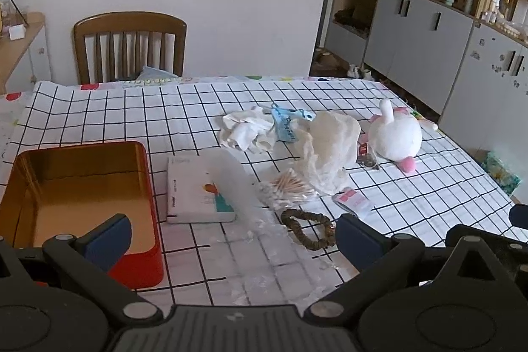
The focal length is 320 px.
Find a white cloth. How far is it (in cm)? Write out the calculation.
Pixel: (245, 130)
Endpoints: (220, 132), (274, 126)
Span in pixels = √((274 − 220)² + (132 − 126)²) = 54 px
Real span ≈ 9.8 cm
Depth = focal length × real span ÷ span in pixels = 320 × 9.8 ÷ 54 = 58.1 cm
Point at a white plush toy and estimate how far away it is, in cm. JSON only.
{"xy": [394, 136], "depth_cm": 50.0}
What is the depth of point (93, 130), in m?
0.517
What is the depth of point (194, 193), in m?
0.396
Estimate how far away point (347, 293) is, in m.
0.063
